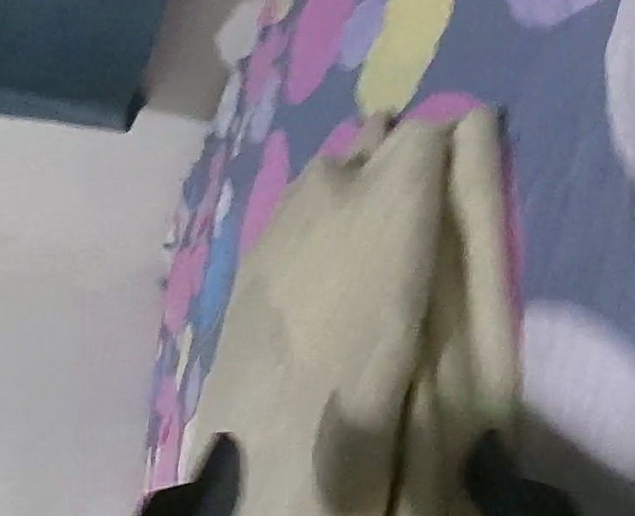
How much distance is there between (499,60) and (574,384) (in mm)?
113

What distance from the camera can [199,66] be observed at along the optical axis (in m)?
0.78

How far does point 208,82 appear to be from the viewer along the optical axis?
0.81 m

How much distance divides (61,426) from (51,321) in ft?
0.85

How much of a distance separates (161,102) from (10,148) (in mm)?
375

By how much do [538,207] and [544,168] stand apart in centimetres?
1.1

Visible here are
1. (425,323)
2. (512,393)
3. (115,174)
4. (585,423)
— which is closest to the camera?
(585,423)

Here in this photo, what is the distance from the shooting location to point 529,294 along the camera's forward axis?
127 millimetres

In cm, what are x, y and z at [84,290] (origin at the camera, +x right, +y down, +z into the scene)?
(-59.5, 7.3, 125.0)

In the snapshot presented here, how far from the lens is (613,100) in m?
0.11

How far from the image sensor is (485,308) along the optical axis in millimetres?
136

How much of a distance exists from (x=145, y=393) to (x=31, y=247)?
1.595ft

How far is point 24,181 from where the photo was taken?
1027 millimetres

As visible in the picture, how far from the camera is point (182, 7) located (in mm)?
683

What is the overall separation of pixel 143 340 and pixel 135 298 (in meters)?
0.11

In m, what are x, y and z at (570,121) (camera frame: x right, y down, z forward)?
(0.066, -0.038, 0.126)

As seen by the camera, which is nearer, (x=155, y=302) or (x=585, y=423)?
(x=585, y=423)

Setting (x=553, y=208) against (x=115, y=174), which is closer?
(x=553, y=208)

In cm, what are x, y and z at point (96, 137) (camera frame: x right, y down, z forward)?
(-42.2, -23.3, 92.6)

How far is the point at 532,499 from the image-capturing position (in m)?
0.08

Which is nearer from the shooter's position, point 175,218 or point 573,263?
point 573,263

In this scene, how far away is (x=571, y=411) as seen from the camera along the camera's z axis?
0.340 ft

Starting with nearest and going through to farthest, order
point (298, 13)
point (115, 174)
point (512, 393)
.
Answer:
point (512, 393) < point (298, 13) < point (115, 174)
